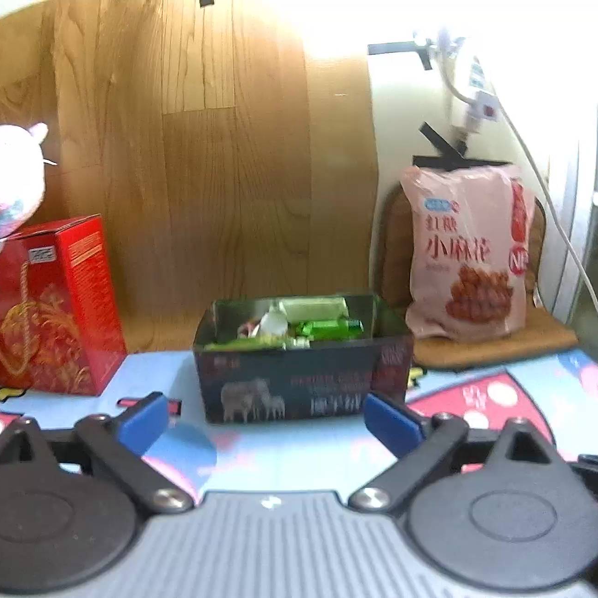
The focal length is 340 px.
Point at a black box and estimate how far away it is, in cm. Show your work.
Pixel: (324, 378)
Edges: (195, 363), (412, 351)
Size in pixels = √((412 − 195)² + (363 − 351)²) = 217 px
Actual size ≈ 19.8 cm
Depth = focal length × actual size ÷ size in pixels = 340 × 19.8 ÷ 217 = 31.0 cm
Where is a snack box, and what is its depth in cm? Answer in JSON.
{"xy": [48, 330], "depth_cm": 32.5}
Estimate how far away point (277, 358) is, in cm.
29.5
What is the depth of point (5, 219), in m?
0.276
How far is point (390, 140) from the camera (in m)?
0.409
